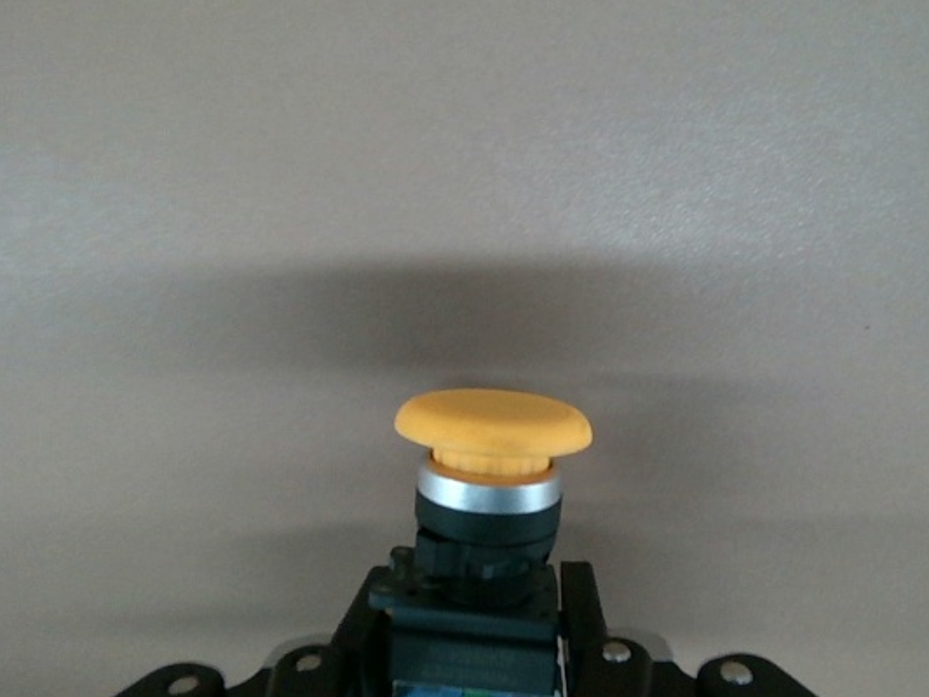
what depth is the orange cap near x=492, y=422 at It's about 13.1 centimeters away.
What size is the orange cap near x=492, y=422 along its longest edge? Somewhere around 4.1 centimeters.
